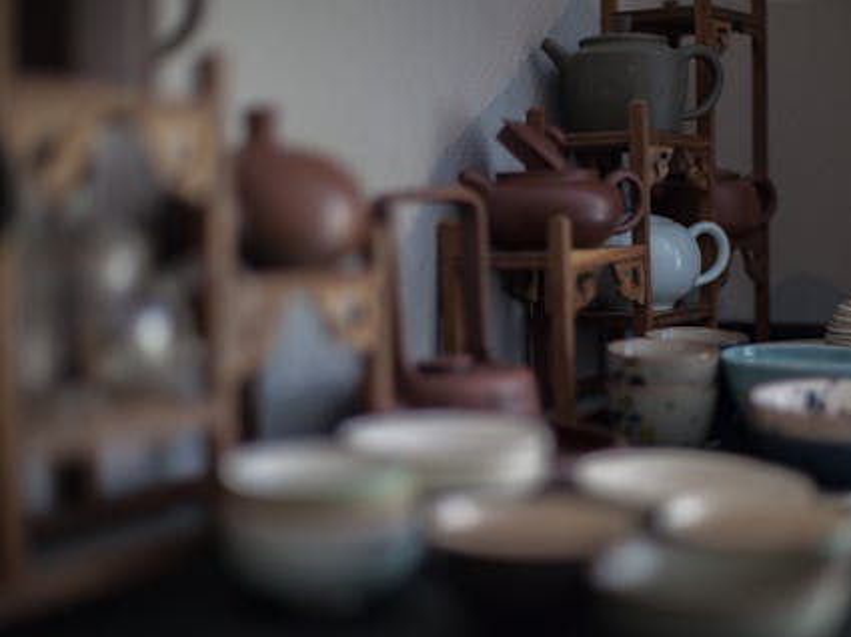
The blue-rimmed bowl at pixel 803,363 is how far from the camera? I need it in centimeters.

108.4 centimeters.

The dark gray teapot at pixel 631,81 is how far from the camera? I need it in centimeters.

133.6 centimeters.

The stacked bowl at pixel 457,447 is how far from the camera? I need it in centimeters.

87.7 centimeters.

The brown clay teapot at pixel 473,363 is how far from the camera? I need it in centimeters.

99.6 centimeters.

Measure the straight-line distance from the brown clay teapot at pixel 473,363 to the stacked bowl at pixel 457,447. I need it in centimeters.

12.4 centimeters.

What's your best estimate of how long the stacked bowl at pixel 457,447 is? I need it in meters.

0.096 meters.

